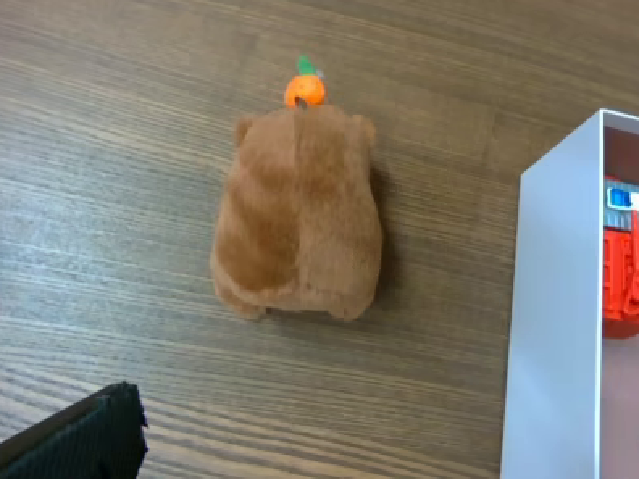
From the lens, the point at (412, 31) is about 35 centimeters away.
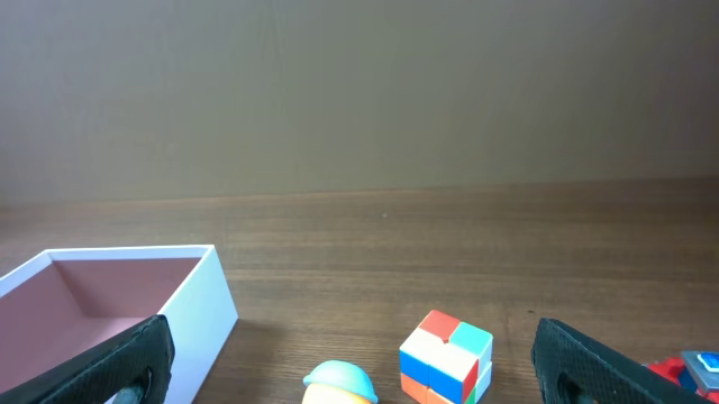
From the lens, the point at (490, 131) is about 57 centimeters away.
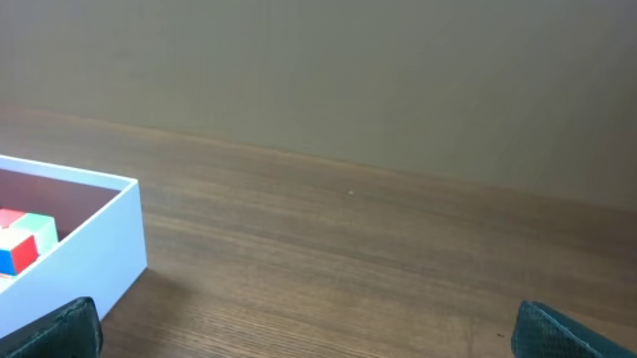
From the lens, the point at (348, 347) is about 33 centimeters away.
